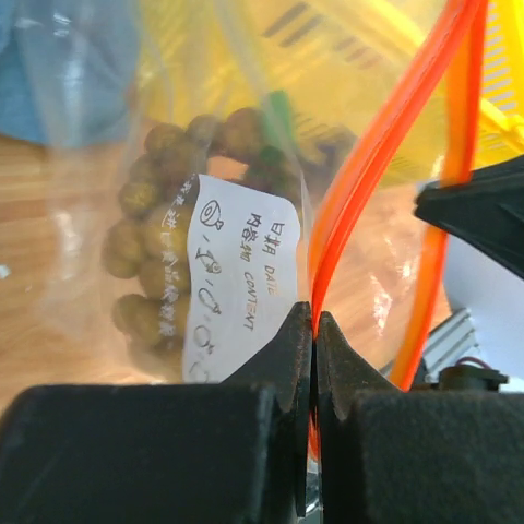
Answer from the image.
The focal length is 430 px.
Distance from the claw tips to the blue cloth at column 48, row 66 is estimated at 28 centimeters.
